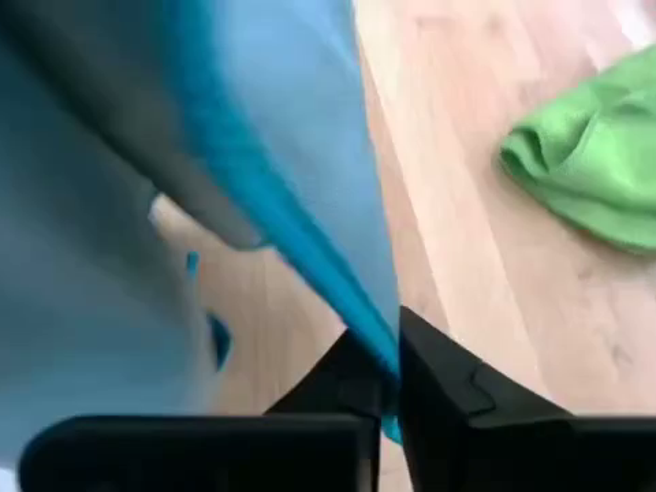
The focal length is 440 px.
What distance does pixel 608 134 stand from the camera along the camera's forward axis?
0.283 meters

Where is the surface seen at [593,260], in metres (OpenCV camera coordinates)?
(0.168, 0.009, 0.275)

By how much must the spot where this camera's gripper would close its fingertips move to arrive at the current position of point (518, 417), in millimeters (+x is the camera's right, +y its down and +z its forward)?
(11, 3, -53)

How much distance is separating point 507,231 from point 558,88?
0.141 m

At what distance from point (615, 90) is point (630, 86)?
0.039 feet

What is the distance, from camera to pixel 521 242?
27.2cm

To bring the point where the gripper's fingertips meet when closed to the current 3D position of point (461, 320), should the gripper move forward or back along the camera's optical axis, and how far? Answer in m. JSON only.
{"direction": "forward", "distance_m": 0.137}

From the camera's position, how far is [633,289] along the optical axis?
10.67 inches

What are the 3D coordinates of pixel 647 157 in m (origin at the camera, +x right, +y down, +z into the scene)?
(0.210, -0.058, 0.284)

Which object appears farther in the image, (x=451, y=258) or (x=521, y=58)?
(x=521, y=58)

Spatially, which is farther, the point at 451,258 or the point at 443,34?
the point at 443,34

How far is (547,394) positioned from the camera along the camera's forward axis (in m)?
0.236

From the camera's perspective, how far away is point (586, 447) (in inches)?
1.35

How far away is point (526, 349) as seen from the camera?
0.802ft

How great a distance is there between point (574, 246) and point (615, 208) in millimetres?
36

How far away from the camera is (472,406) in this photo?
0.059 meters

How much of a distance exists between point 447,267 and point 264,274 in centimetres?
10.5

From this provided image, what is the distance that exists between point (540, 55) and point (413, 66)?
0.111m

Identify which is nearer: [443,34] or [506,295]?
[506,295]

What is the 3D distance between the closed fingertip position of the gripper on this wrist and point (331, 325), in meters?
0.127

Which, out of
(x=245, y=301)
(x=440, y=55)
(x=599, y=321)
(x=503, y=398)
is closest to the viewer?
(x=503, y=398)

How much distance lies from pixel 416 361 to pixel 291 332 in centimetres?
15.7

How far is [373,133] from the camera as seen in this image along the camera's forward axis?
29.0cm

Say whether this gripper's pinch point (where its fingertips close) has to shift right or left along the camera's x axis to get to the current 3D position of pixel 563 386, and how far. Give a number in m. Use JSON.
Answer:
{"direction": "right", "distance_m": 0.117}

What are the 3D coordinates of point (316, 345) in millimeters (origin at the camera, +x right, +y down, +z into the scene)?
(-6, 51, 228)

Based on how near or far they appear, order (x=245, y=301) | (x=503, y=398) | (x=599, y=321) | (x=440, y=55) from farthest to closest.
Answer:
(x=440, y=55)
(x=599, y=321)
(x=245, y=301)
(x=503, y=398)

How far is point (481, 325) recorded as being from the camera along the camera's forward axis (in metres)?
0.246
